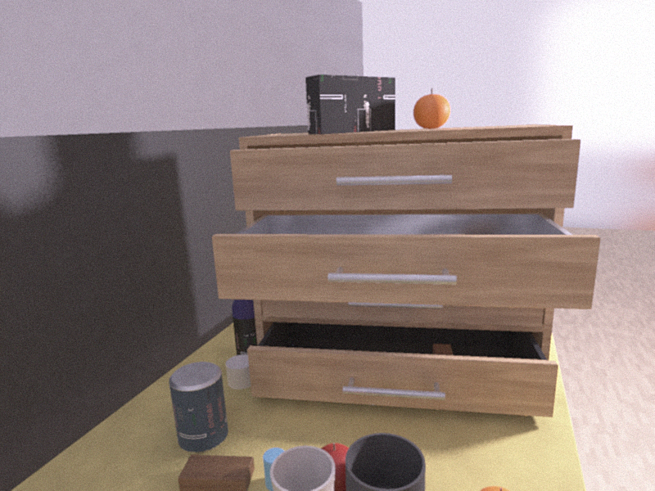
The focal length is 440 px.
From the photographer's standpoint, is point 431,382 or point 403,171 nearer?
point 403,171

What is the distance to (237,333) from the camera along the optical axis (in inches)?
33.59

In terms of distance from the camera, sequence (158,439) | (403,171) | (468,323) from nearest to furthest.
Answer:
1. (403,171)
2. (158,439)
3. (468,323)

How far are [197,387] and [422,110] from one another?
0.57m

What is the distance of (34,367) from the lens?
27.13 inches

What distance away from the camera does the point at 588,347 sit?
88.01 inches

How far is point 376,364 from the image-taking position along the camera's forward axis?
0.69m

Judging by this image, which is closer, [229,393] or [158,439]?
[158,439]

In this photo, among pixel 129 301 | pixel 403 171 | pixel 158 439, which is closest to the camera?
pixel 403 171

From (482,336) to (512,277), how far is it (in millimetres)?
375

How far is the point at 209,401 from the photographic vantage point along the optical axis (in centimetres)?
62.3

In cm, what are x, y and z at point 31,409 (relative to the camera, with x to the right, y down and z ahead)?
(-46.1, 25.6, 68.8)

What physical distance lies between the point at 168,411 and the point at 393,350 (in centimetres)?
42.4

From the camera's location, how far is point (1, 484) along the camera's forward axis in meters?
0.65

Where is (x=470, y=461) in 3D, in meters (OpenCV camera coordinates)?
(0.195, 0.295, 0.602)

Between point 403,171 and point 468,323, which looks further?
point 468,323

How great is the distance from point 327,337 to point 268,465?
0.39m

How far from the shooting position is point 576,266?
1.694 feet

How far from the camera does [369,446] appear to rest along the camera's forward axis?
54.4 cm

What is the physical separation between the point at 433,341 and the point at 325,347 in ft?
0.72

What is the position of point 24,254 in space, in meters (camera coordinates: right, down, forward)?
(-0.455, 0.013, 0.663)

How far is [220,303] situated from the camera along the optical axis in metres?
1.15

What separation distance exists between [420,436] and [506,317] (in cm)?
23.7
